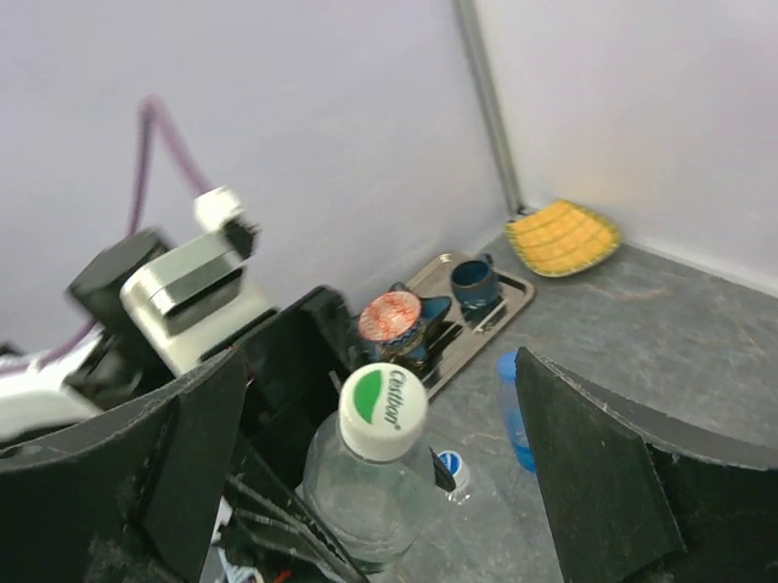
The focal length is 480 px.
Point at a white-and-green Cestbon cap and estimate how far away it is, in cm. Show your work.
Pixel: (382, 409)
Edges: (382, 363), (382, 460)
Span in the image = 460 - 363 = 97 px
Actual span: about 3.6 cm
Depth = focal length * actual span / span in the image = 480 * 3.6 / 97 = 17.8 cm
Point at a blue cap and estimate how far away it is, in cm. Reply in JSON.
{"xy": [506, 363], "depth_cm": 48.5}
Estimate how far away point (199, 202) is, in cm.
23.6
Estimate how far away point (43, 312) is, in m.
0.669
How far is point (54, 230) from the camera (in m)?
0.637
